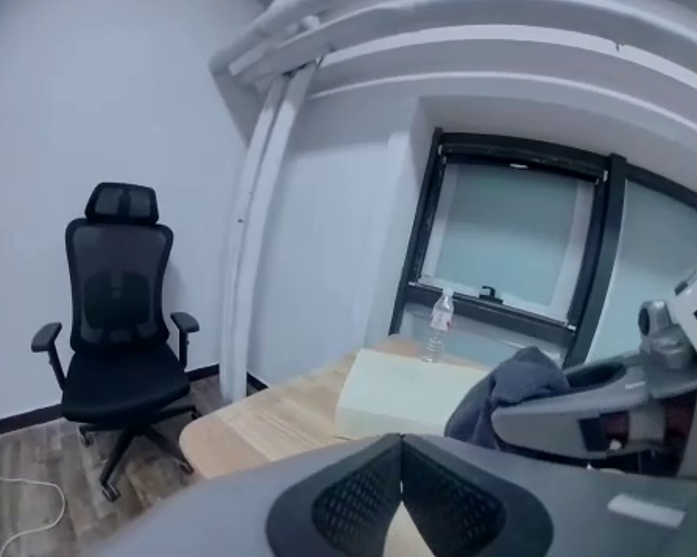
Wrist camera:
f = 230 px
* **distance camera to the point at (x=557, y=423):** 3 inches.
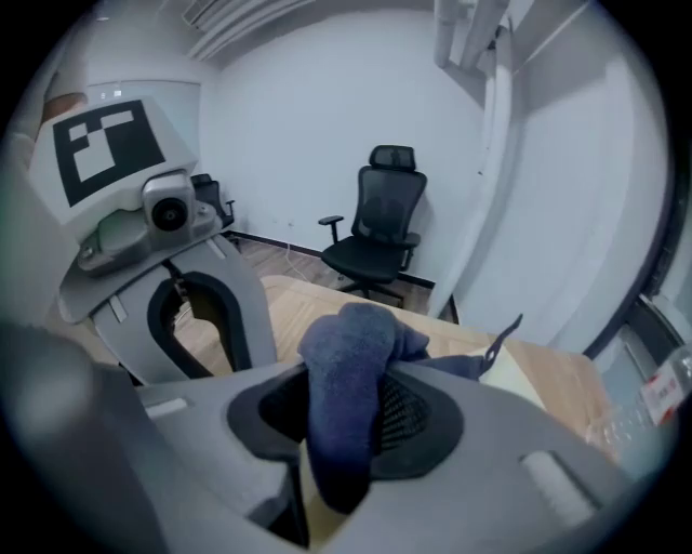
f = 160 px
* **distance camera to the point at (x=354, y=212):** 59 inches.
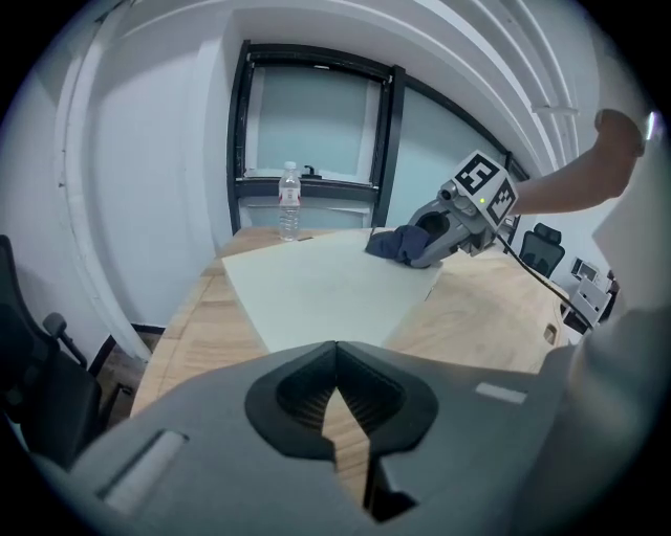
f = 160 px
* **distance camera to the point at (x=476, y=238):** 8 inches.
